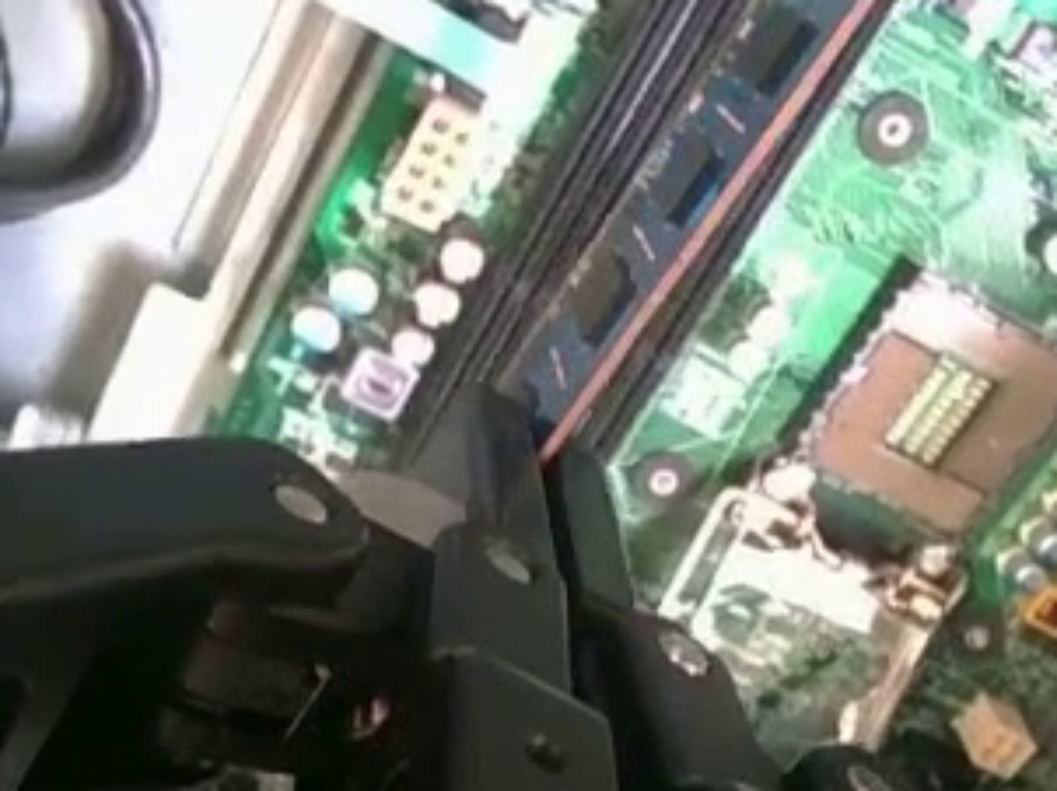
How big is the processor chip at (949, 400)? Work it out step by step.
Actual size: about 3.9 cm
Edges: (887, 501), (1000, 320)
Apparent size = sqrt((1000 - 887)^2 + (501 - 320)^2) = 213 px
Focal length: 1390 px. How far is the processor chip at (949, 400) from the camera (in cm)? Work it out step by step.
Depth = focal length * actual size / apparent size = 1390 * 3.9 / 213 = 25.5 cm
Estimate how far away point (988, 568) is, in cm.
27.4
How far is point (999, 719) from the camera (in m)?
0.279
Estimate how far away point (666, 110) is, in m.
0.228
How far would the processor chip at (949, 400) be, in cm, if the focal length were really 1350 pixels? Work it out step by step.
Depth = focal length * actual size / apparent size = 1350 * 3.9 / 213 = 24.7 cm
